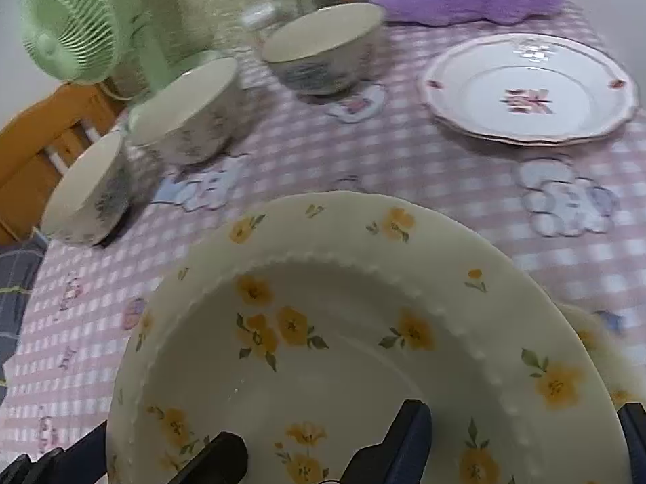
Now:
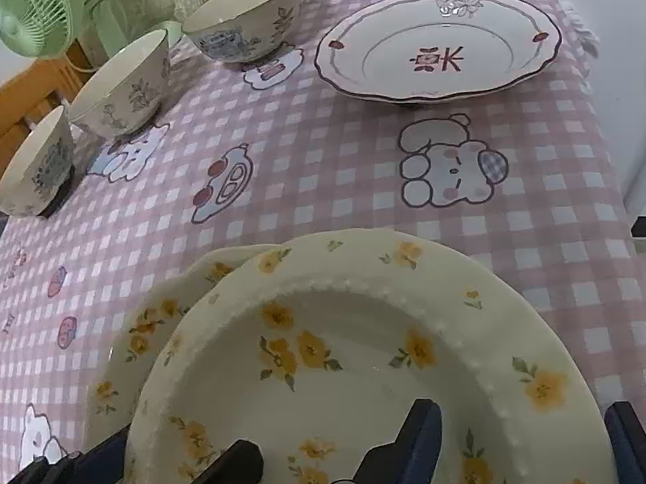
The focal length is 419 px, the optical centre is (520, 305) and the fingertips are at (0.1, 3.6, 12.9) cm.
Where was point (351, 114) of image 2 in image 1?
[459, 151]
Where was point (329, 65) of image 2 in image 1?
[436, 104]
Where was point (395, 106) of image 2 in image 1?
[507, 146]
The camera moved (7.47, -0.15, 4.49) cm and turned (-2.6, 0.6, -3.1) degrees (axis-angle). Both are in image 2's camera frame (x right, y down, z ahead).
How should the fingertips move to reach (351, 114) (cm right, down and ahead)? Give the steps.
Same point in image 1: (459, 151)
Lens distortion: too large to triangulate
Estimated depth ~ 24.8 cm
Right of the camera ~ -11.6 cm
Down from the camera ~ -13.1 cm
From the fingertips = (right, down, depth) - fingertips = (-11.6, -13.1, 24.8) - (0.1, 3.6, 12.9) = (-11.7, -16.7, 11.9) cm
Between the fingers? no
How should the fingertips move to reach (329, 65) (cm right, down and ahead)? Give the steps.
Same point in image 1: (436, 104)
Lens distortion: too large to triangulate
Estimated depth ~ 22.7 cm
Right of the camera ~ -13.0 cm
Down from the camera ~ -16.3 cm
From the fingertips = (right, down, depth) - fingertips = (-13.0, -16.3, 22.7) - (0.1, 3.6, 12.9) = (-13.1, -19.9, 9.8) cm
Between the fingers? no
